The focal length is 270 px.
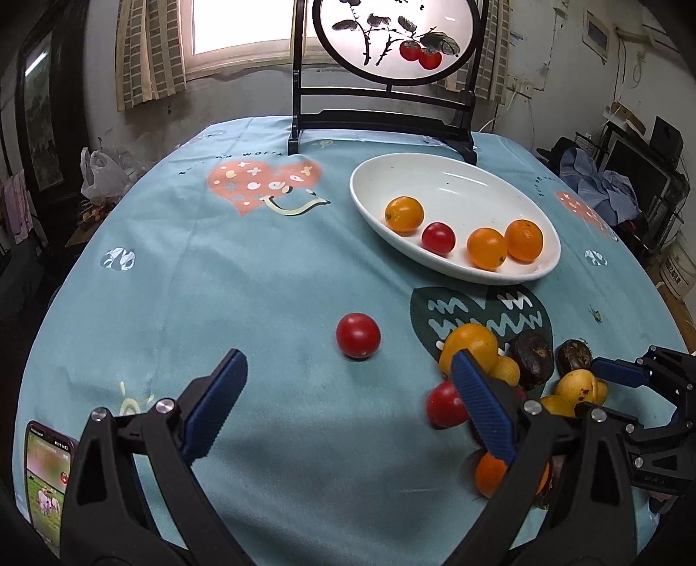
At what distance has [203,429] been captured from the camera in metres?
0.067

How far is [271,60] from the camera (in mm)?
766

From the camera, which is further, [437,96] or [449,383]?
[437,96]

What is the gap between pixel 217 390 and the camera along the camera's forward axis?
82mm

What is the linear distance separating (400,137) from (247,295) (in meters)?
0.480

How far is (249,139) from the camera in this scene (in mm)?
462

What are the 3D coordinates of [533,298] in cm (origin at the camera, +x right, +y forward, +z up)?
(18.4, 21.9, -2.3)

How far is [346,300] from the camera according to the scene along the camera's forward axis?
20.4 centimetres

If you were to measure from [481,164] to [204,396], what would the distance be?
0.563 metres

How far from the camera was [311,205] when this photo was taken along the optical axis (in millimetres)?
286

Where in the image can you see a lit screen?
[45,474]

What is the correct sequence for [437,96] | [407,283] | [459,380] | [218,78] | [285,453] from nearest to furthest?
[459,380] → [285,453] → [407,283] → [218,78] → [437,96]

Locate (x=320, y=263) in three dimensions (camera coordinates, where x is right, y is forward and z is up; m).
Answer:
(-0.024, 0.229, 0.011)

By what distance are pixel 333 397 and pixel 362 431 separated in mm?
28

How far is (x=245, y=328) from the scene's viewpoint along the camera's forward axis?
0.587 ft

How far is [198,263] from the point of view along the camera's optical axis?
0.708 ft

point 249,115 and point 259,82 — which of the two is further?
point 249,115

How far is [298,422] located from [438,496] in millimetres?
96
